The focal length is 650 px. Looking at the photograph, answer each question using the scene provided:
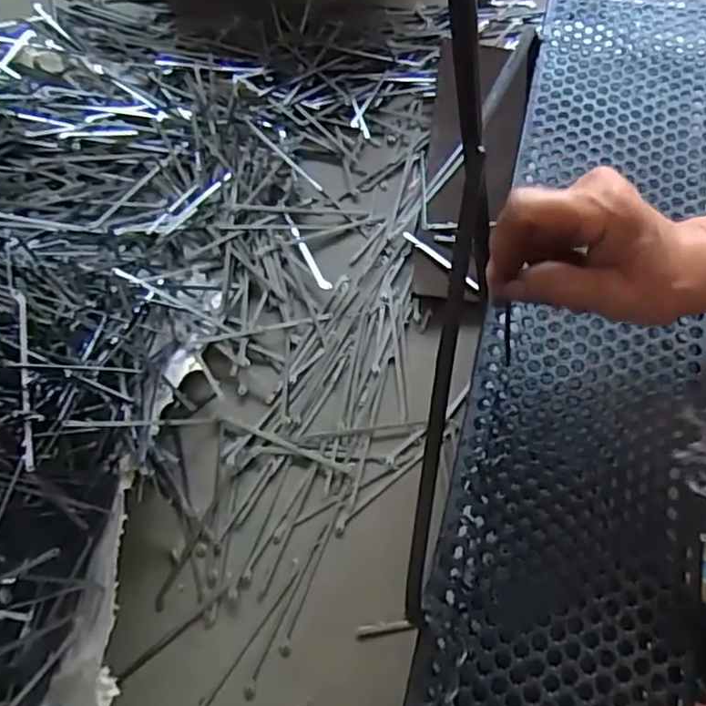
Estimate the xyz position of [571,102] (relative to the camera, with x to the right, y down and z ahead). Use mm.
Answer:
(164, -188, 450)

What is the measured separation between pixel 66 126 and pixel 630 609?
1.965 ft

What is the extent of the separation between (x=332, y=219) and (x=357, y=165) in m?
0.058

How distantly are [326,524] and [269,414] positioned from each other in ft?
0.302

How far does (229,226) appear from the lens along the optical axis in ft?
1.859

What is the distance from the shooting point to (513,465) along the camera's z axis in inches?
15.29

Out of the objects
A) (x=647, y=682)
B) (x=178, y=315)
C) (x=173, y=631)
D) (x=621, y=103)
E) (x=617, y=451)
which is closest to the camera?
(x=647, y=682)

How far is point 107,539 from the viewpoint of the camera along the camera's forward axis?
18.78 inches

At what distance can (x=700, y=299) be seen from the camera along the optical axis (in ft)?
0.997

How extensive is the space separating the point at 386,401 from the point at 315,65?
32.8cm

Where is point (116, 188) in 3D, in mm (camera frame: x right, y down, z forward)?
(-199, -148, 605)

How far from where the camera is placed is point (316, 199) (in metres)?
0.571

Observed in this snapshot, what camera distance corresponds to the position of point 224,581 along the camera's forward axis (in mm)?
490

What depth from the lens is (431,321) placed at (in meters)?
0.522

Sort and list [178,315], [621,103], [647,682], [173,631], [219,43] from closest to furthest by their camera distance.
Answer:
[647,682]
[621,103]
[173,631]
[178,315]
[219,43]

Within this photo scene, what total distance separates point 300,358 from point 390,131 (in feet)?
0.731

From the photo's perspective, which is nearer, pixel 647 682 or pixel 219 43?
pixel 647 682

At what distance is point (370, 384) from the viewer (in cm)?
51.0

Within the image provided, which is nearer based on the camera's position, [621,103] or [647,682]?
[647,682]

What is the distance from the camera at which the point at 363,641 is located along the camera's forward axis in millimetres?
456

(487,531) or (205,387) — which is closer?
(487,531)

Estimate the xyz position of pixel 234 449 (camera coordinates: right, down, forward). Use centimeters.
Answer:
(-8.0, 6.7, 51.6)

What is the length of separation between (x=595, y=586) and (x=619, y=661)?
0.121 ft
